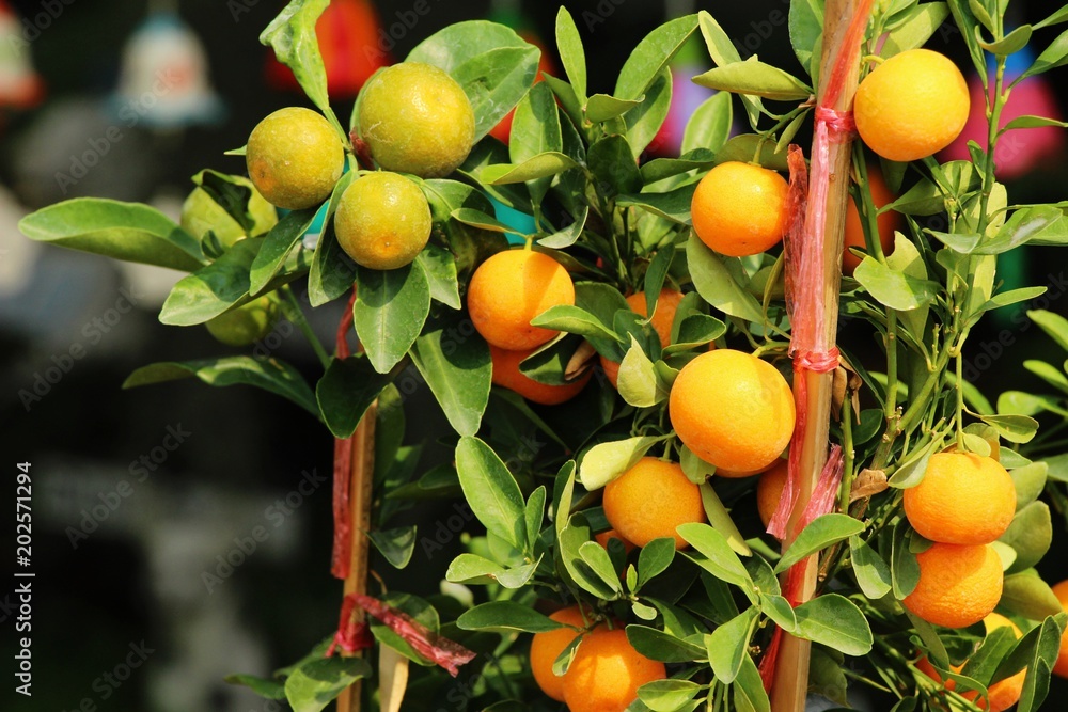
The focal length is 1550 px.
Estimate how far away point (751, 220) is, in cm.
45.3
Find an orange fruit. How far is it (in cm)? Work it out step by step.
Position in the image: (732, 410)
Edges: (679, 372), (785, 447)
Size in the image = sqrt((785 - 679)**2 + (447 - 372)**2) = 130 px
Actual size ~ 3.8 cm
Distance from the camera = focal length * actual size / size in the image = 1550 * 3.8 / 130 = 45.3 cm
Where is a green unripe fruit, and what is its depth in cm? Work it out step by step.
Position in the image: (417, 120)
Edges: (371, 79), (462, 161)
Size in the image = sqrt((462 - 371)**2 + (161 - 79)**2) = 122 px
Actual size ~ 3.8 cm
Distance from the camera = focal length * actual size / size in the image = 1550 * 3.8 / 122 = 48.3 cm
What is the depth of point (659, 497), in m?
0.469
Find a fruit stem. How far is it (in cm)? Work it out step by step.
Position in the image: (303, 325)
Edges: (282, 287), (328, 366)
Size in the image = sqrt((328 - 282)**2 + (366 - 287)**2) = 91 px
Actual size ~ 3.3 cm
Distance from the camera = focal length * actual size / size in the image = 1550 * 3.3 / 91 = 56.2 cm
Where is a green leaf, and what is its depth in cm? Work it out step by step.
Position in the image: (232, 376)
Edges: (134, 372), (311, 389)
Size in the image = sqrt((311 - 134)**2 + (389 - 372)**2) = 178 px
Actual size ~ 6.4 cm
Distance from the camera = focal length * actual size / size in the image = 1550 * 6.4 / 178 = 55.7 cm
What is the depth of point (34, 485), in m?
0.835
